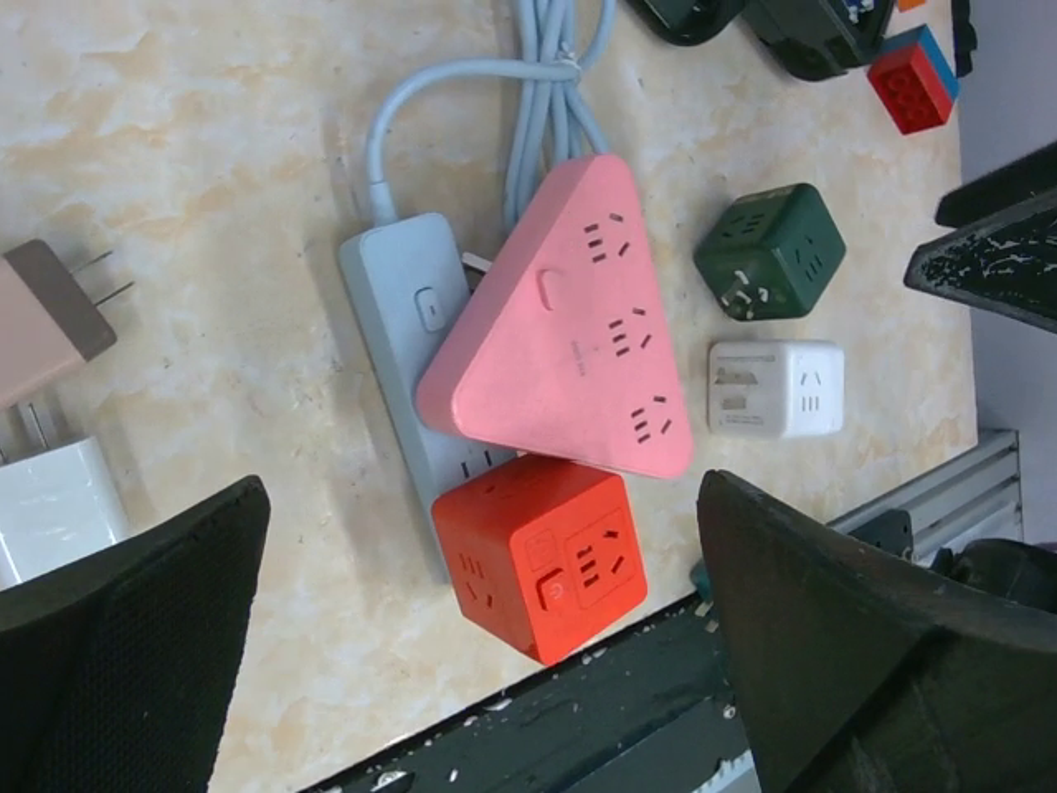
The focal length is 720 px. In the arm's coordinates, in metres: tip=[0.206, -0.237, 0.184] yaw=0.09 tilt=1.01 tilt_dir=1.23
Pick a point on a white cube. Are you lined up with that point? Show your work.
White cube: at (775, 379)
Spot straight below the gripper: (258, 446)
Offset right in the image ≈ 0.270 m
Offset up in the image ≈ 0.031 m
Image right, in the arm's axes = (cos(yaw), sin(yaw)) = (cos(0.09), sin(0.09)) = (0.996, 0.090)
Image up, in the arm's axes = (-sin(yaw), cos(yaw)) = (-0.090, 0.996)
Move = offset right × image right + offset up × image up = 0.270 × (0.996, 0.090) + 0.031 × (-0.090, 0.996) = (0.266, 0.055) m
Goal = tip + move = (0.206, -0.237) + (0.266, 0.055) = (0.472, -0.182) m
Distance to move = √(0.266² + 0.055²) = 0.272 m
Lined up (within 0.02 m)? 0.272 ≥ 0.02, so no
